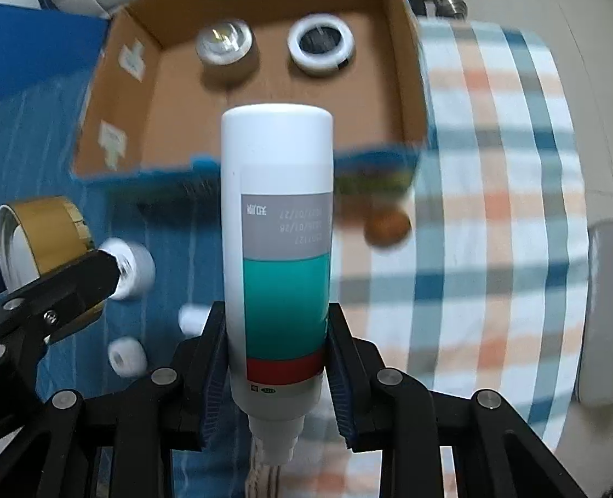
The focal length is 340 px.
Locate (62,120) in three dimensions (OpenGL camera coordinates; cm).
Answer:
(-40.8, 21.1, -42.9)

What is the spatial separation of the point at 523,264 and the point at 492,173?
0.10m

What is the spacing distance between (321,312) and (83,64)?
995 mm

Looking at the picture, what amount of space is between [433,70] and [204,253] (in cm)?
32.7

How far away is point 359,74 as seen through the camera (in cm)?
33.3

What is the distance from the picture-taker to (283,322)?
92 millimetres

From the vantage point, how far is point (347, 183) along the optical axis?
0.29m

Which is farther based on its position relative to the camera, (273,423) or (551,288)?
(551,288)

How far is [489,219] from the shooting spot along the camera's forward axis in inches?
11.68

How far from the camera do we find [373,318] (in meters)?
0.31

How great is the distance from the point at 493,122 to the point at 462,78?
0.200 feet

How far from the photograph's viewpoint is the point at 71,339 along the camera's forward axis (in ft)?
1.26

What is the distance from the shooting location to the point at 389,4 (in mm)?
286

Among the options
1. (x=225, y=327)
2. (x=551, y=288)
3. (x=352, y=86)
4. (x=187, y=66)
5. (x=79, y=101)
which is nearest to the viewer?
(x=225, y=327)

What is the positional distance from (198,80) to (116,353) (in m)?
0.36

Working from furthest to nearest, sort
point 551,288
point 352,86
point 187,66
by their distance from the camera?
point 187,66
point 352,86
point 551,288

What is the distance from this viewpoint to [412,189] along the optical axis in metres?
0.32

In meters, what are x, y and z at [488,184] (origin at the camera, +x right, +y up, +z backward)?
(0.184, 0.060, -0.299)

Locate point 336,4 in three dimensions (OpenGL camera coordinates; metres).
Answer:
(0.043, 0.292, -0.330)

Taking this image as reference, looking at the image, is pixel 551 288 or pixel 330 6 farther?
pixel 330 6

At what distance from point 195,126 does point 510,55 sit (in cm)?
39.6

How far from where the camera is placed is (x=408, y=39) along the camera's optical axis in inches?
9.11
